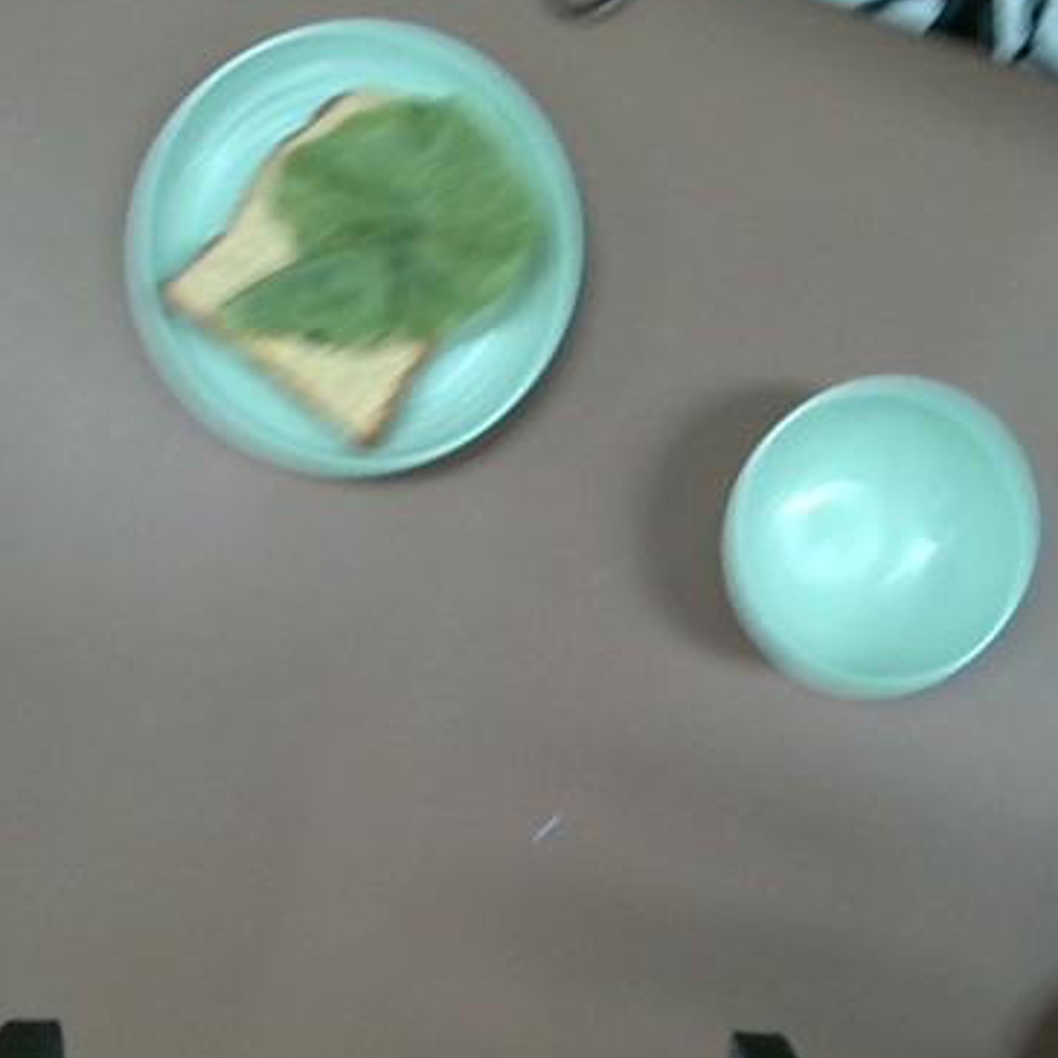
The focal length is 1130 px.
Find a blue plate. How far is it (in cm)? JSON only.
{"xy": [231, 123], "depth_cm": 51.0}
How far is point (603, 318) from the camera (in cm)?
53.1
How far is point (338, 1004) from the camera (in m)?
0.554
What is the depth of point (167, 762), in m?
0.543
